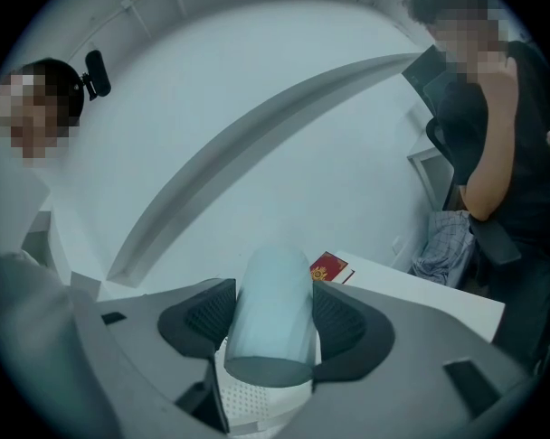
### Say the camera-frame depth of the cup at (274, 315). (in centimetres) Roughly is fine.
9 cm.

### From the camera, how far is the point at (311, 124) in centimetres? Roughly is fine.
67 cm.

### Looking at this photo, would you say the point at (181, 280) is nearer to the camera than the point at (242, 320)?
No.

